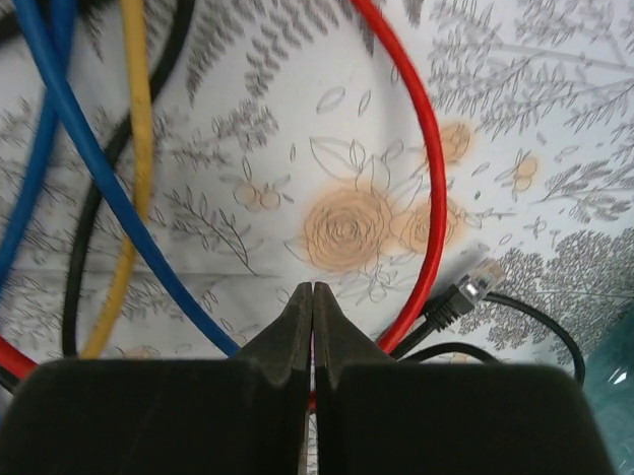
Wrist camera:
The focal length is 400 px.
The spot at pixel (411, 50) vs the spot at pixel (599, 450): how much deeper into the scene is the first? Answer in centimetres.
11.8
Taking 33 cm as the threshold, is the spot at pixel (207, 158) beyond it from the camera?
No.
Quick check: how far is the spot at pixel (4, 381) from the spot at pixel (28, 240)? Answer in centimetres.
6.8
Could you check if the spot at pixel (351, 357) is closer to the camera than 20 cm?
Yes.
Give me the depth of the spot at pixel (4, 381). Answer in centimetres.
16.9
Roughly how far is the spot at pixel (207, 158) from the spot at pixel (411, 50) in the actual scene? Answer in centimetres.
8.6
